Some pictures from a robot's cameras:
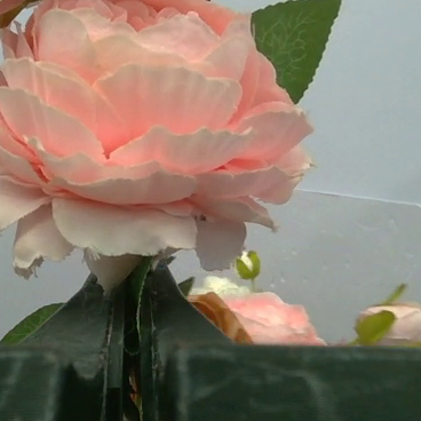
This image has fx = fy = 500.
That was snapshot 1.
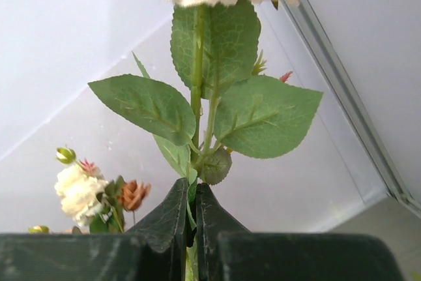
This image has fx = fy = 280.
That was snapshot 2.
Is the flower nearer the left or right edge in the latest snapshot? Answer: left
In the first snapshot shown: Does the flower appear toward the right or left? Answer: left
